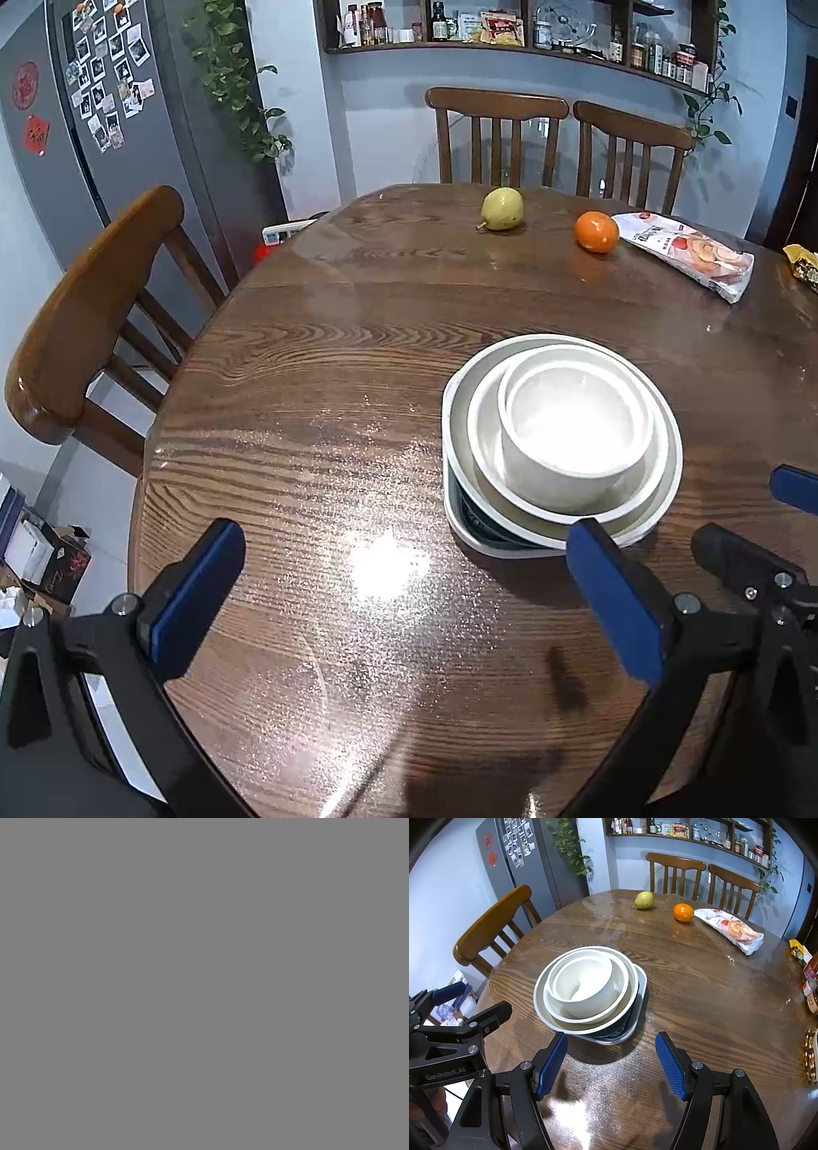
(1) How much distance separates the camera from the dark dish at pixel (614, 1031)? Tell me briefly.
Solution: Somewhere near 20.0 centimeters.
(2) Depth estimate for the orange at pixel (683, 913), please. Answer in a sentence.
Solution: It's roughly 36.0 centimeters from the lens.
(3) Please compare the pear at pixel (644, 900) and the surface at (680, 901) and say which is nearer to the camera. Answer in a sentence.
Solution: The pear at pixel (644, 900) is in front.
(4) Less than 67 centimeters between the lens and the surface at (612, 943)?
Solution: Yes.
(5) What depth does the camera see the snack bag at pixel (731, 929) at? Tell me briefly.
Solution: Estimated at 30.4 centimeters.
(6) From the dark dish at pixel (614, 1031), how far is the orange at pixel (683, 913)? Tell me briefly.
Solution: 36.7 centimeters
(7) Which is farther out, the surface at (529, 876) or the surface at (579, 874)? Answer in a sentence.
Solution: The surface at (579, 874) is deeper.
